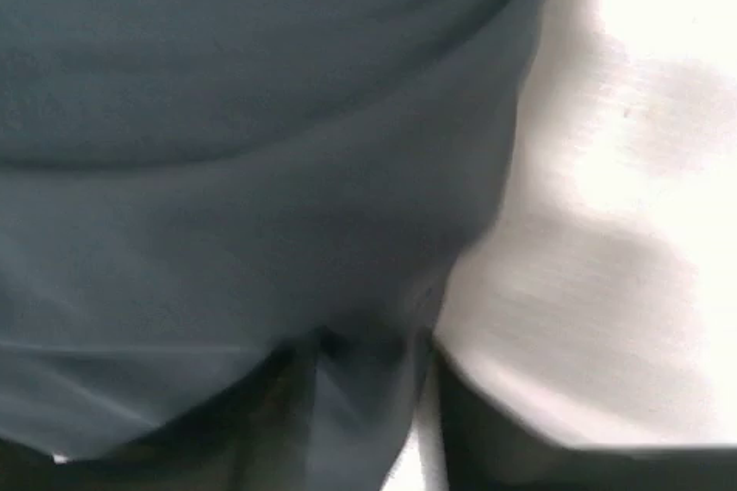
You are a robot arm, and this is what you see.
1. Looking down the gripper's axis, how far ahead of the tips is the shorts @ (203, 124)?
4.1 centimetres
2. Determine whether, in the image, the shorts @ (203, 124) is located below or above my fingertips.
above
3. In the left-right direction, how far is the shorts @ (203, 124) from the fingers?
left 4.0 centimetres
